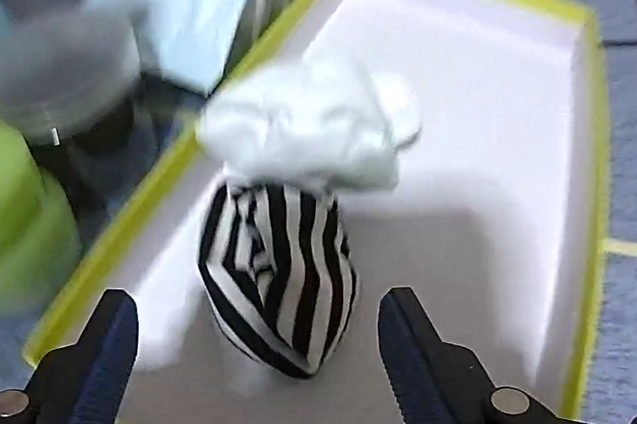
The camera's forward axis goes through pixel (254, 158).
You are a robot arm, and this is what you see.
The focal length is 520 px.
Locate the striped sock in 3D relative to the camera. Output x, y, z in cm, where the axes are x right, y down, z forward. -> (0.8, 3.4, 15.7)
